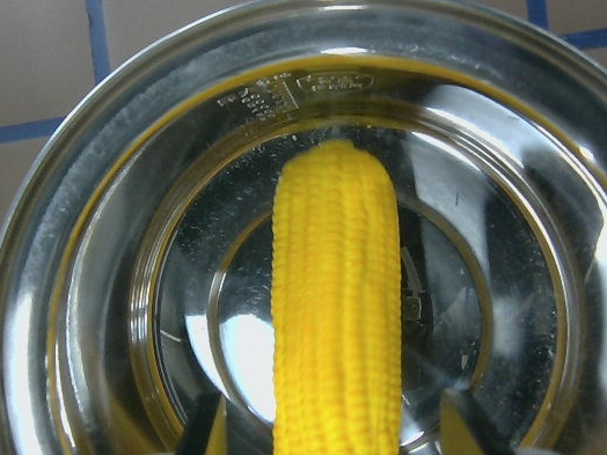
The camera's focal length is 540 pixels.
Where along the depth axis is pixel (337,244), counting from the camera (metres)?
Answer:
0.208 m.
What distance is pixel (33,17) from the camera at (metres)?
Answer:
It's 0.314 m away.
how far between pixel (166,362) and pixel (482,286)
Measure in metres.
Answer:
approx 0.150 m
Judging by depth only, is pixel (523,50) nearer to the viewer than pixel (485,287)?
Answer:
yes
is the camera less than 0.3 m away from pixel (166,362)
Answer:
yes
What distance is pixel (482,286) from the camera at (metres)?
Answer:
I'd say 0.253 m.
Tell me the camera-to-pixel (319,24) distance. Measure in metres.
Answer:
It's 0.172 m away.
